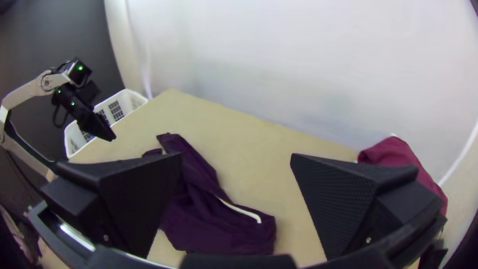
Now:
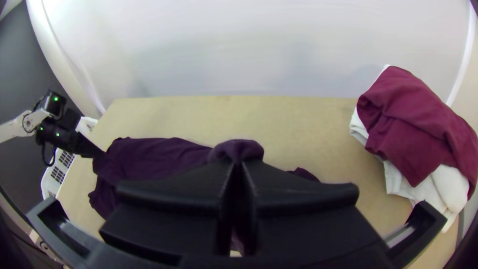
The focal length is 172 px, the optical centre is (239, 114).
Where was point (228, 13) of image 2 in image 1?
[293, 61]
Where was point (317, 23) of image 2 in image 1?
[353, 89]
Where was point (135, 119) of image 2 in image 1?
[189, 112]
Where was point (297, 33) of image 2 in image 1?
[337, 93]
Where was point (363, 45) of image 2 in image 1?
[382, 114]
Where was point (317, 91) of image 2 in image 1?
[338, 140]
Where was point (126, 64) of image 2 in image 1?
[192, 64]
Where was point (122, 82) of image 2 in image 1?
[181, 76]
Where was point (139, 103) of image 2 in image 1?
[194, 101]
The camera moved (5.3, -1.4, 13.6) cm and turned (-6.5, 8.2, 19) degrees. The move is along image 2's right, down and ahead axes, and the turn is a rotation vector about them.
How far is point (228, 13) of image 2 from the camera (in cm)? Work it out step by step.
Same point in image 1: (293, 61)
Lens distortion: too large to triangulate
Depth ≈ 36.7 cm
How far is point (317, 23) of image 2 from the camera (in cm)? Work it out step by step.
Same point in image 1: (353, 89)
Lens distortion: too large to triangulate
Depth ≈ 32.5 cm
